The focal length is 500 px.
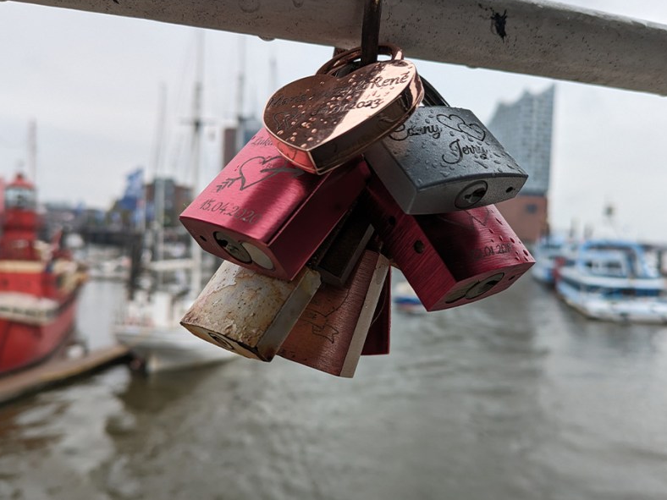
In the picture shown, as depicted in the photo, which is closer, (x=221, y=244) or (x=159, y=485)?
(x=221, y=244)

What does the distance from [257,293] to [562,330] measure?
57.2 ft

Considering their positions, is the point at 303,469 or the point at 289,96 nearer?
the point at 289,96

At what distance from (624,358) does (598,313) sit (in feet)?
14.2

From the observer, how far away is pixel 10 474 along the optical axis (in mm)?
7225

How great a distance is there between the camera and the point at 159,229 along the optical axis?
1074 centimetres

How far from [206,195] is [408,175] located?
0.57 ft

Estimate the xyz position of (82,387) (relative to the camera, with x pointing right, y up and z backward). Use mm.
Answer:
(-4901, -2691, -10194)

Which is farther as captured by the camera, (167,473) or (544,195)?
(544,195)

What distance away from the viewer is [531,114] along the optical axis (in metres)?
3.74

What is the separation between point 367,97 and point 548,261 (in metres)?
30.4

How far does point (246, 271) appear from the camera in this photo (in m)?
0.43

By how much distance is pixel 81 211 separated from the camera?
138ft

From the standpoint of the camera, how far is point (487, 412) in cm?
936

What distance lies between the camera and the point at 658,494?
6.59 meters

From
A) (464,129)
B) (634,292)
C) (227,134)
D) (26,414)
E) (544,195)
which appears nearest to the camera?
(464,129)

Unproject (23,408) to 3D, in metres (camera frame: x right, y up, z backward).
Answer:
(-5.37, -2.75, -9.10)

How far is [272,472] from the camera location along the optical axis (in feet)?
23.7

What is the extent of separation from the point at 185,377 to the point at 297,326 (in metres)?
11.1

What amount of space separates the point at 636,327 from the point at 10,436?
54.5ft

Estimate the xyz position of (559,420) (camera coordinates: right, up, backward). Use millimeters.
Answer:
(4177, -3164, -9045)

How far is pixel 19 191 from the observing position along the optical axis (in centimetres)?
1254

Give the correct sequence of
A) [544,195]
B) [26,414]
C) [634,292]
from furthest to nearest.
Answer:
[544,195]
[634,292]
[26,414]
